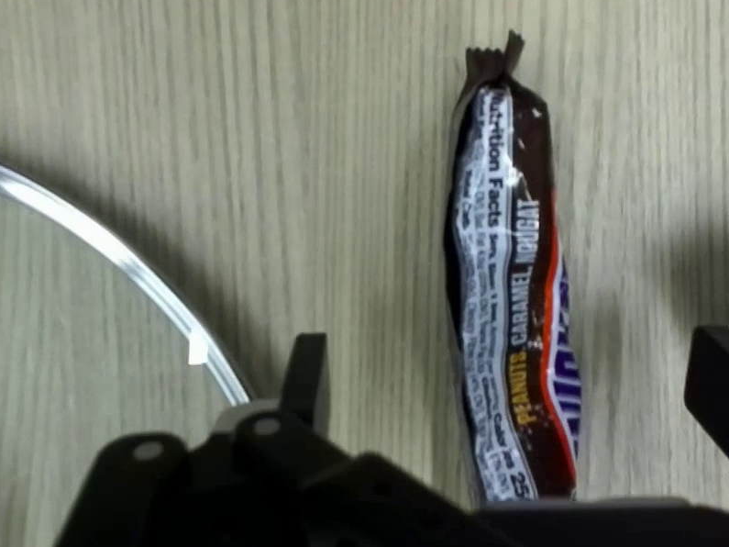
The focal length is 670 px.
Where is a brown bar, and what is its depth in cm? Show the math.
Position in the image: (514, 278)
Endpoints: (445, 275), (564, 261)
Apparent span = √((564 − 445)² + (275 − 261)²) = 120 px
Actual span ≈ 3.1 cm
Depth = focal length × actual span ÷ apparent span = 670 × 3.1 ÷ 120 = 17.3 cm
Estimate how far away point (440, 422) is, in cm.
19.3
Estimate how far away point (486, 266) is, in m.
0.16
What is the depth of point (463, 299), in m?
0.16
